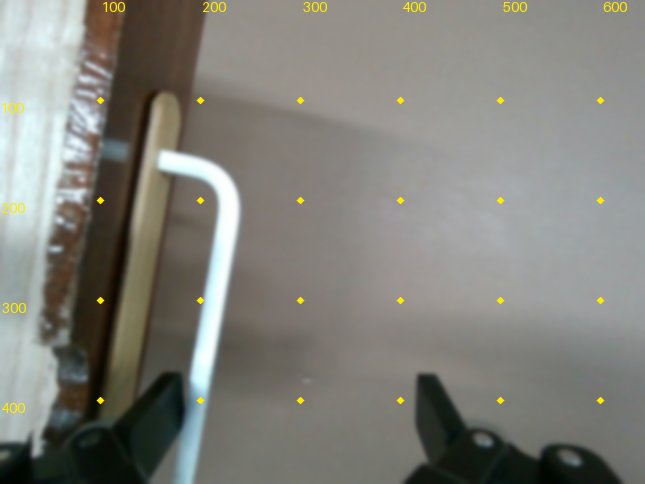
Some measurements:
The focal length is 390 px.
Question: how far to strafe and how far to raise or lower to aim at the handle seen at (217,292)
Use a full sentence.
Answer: The planar move that aligns the end effector with the handle seen at (217,292) is 2.7 centimeters to the left and 4.9 centimeters up.

